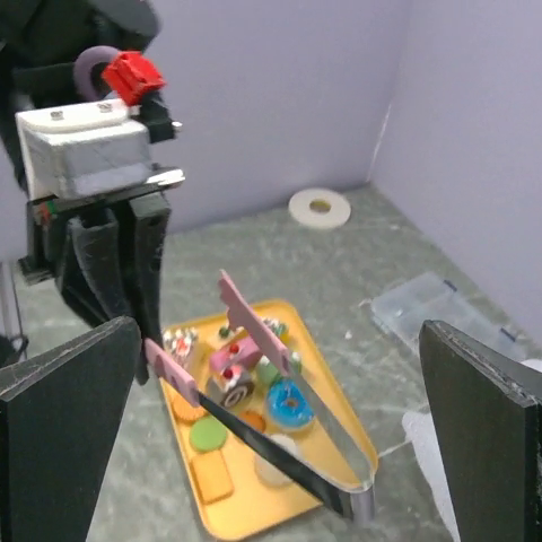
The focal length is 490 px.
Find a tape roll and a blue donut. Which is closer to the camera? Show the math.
Tape roll: at (320, 209), depth: about 97.0 cm
Blue donut: at (287, 407), depth: about 62.5 cm
Comparison: 62.5 < 97.0
Answer: blue donut
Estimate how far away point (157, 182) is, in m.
0.275
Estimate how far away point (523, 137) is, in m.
0.713
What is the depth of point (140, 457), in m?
0.588
